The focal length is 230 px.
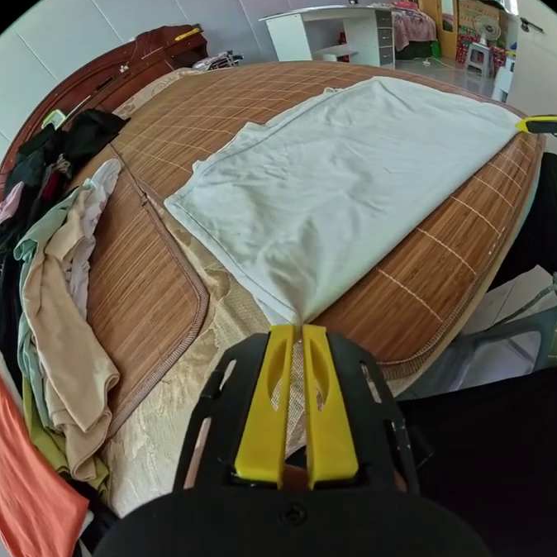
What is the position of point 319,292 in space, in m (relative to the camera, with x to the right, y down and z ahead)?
(0.043, 0.014, 0.245)

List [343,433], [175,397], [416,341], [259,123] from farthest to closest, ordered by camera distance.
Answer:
[259,123] → [175,397] → [416,341] → [343,433]

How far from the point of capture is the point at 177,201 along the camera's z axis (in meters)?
0.46

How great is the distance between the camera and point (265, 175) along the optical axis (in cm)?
40.4

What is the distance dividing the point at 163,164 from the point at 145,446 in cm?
71.5

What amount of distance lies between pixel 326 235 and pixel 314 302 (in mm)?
92

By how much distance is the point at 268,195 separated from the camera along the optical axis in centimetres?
37.0

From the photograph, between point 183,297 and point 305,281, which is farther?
point 183,297

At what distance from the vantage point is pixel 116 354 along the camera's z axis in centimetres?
35.7

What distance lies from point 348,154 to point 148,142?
2.900 ft

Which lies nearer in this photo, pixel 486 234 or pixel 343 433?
pixel 343 433

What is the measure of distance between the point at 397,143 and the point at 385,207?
0.651ft

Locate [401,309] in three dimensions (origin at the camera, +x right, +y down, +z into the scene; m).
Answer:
(0.127, 0.028, 0.223)

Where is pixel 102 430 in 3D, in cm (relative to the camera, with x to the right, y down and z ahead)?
(-30.4, 23.0, 26.9)

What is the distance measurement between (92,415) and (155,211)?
17.32 inches

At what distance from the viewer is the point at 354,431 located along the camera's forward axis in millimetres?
61

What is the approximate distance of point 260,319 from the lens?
10.47 inches

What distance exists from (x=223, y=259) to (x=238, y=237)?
39 millimetres

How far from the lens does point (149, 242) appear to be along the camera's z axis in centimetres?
46.0

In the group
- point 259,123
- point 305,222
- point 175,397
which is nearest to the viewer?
point 175,397

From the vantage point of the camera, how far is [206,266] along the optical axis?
36.3cm

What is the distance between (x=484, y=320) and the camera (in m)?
0.77

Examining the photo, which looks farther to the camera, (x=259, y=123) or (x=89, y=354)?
(x=259, y=123)
